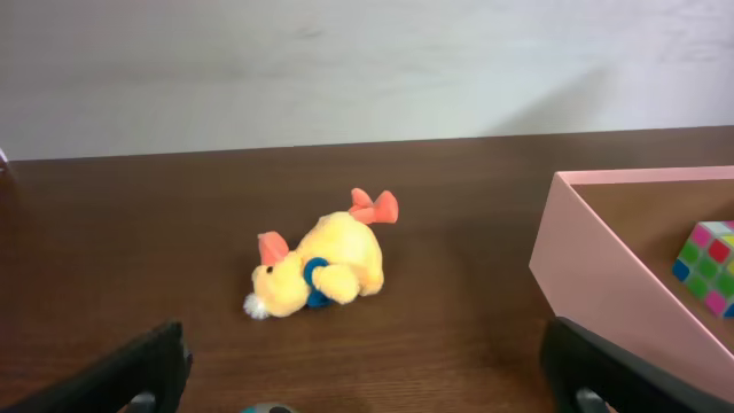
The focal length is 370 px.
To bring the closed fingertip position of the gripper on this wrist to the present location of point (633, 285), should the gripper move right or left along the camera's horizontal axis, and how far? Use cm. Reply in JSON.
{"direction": "right", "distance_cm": 15.6}

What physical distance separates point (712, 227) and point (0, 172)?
35.71 inches

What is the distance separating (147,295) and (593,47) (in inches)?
26.87

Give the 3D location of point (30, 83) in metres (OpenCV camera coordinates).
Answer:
(-0.510, -0.187, 0.555)

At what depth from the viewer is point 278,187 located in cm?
50.9

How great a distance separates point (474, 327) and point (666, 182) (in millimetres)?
198

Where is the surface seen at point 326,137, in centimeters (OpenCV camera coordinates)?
(-7.1, -11.8, 62.3)

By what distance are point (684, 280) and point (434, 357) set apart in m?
0.247

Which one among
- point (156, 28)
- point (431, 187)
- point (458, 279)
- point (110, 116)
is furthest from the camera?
point (110, 116)

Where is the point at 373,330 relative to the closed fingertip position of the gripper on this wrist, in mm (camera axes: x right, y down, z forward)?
(4, 67, 208)

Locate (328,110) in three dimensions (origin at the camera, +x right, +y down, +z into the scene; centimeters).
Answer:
(-6.5, -15.6, 60.0)

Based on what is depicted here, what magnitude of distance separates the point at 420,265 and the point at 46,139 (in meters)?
0.643

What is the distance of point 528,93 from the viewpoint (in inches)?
23.70

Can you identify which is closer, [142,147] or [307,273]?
[307,273]

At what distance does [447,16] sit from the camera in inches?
21.14

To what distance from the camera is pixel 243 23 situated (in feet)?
1.733

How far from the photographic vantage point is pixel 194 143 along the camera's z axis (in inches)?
24.22

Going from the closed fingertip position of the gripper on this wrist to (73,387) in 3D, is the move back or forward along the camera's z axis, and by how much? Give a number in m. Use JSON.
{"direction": "back", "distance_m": 0.033}

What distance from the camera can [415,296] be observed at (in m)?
0.333

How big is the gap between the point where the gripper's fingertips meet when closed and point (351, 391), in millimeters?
189

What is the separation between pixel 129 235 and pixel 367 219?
0.287 meters

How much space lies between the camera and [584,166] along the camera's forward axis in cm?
52.9

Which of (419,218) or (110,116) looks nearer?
(419,218)

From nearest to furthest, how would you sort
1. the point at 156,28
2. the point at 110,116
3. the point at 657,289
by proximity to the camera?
the point at 657,289 → the point at 156,28 → the point at 110,116

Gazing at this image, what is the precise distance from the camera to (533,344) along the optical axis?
287 millimetres

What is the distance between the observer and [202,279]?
0.360 meters

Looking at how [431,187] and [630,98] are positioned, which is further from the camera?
[630,98]
